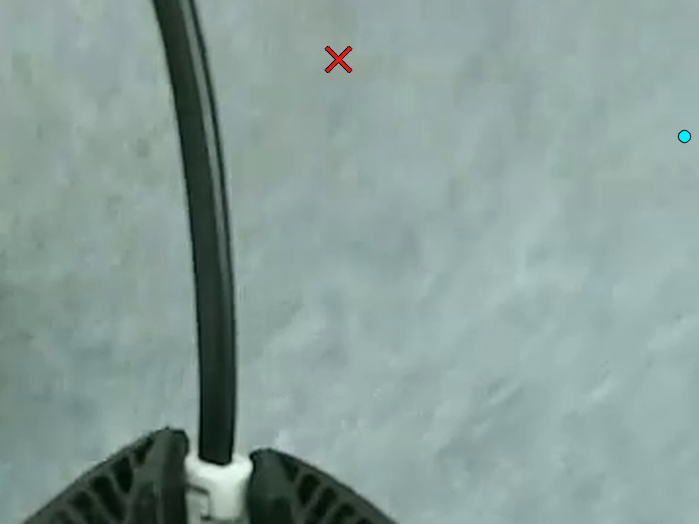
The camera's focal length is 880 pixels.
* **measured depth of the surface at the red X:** 27.0 centimeters.
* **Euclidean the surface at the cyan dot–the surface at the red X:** 10.0 centimeters.
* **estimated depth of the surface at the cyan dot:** 25.5 centimeters.
